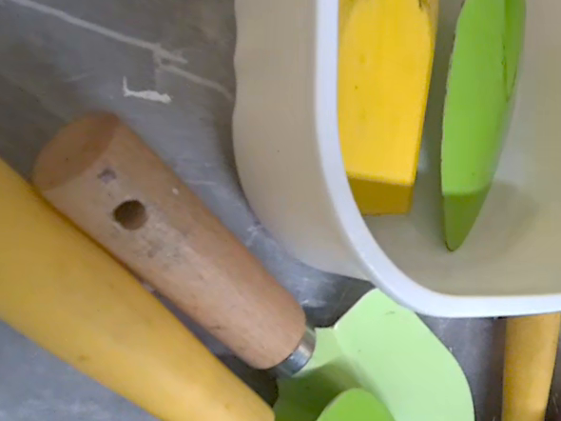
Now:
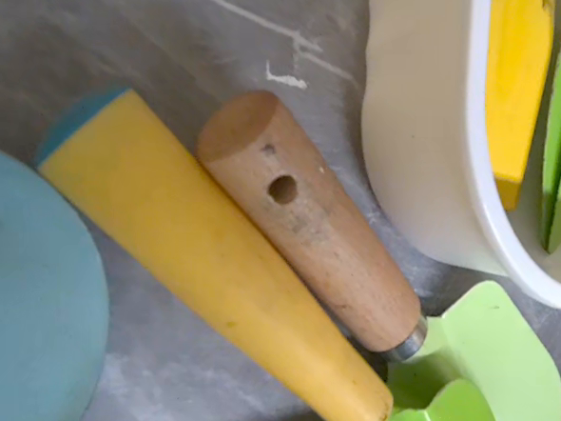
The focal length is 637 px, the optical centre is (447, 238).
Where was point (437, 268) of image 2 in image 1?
[327, 277]
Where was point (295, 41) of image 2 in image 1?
[155, 54]
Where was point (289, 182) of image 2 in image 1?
[136, 206]
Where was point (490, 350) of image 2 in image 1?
[387, 355]
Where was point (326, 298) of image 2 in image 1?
[198, 320]
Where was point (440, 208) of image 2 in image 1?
[309, 221]
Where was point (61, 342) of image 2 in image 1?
out of view
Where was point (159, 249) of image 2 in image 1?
out of view
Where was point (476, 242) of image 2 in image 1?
[346, 255]
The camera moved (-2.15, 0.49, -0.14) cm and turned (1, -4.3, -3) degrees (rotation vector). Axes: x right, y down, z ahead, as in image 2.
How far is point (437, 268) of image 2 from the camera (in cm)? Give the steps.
Same point in image 1: (327, 277)
Lens distortion: small
With the camera's turn undone = (327, 277) rotated by (-1, 4.3, 3) degrees = (374, 283)
Shift in x = 374 − 437 = -63 px
Pixels from centre = 374 − 447 = -73 px
Depth = (focal length × move right − pixels from centre × move ahead) / shift = (637 × (-2.15) − (-73) × (-0.14)) / (-63) = (-1369.55 − 10.22) / (-63) = -1379.77 / (-63) = 21.9 cm
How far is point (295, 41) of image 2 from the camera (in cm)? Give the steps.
Same point in image 1: (155, 54)
Lens distortion: small, but non-square pixels can throw off triangulation
Depth by eye ≈ 18.7 cm
